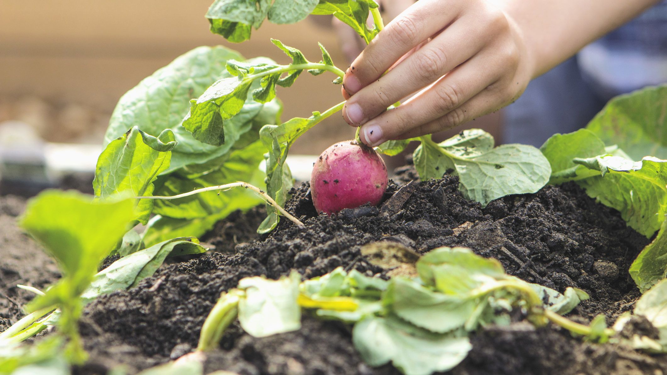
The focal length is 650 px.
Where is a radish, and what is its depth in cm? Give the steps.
Pixel: (347, 177)
Opposite edges: (311, 193), (383, 161)
Span in the image = √((383 - 311)² + (193 - 161)²) = 79 px
Physical span ≈ 3.3 cm
Distance = focal length · physical span / span in the image = 650 · 3.3 / 79 = 27.2 cm
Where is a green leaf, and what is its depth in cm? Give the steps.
Pixel: (175, 105)
Opposite edges: (112, 115), (276, 101)
Span in the image = √((276 - 112)² + (115 - 101)²) = 165 px
Physical span ≈ 8.2 cm
Distance = focal length · physical span / span in the image = 650 · 8.2 / 165 = 32.3 cm
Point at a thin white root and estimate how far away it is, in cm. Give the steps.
Pixel: (228, 187)
Opposite edges: (135, 197), (302, 223)
Span in the image = √((302 - 135)² + (223 - 197)²) = 169 px
Physical span ≈ 6.7 cm
Distance = focal length · physical span / span in the image = 650 · 6.7 / 169 = 25.8 cm
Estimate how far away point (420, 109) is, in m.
0.261
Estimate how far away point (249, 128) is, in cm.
32.7
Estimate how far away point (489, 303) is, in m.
0.203
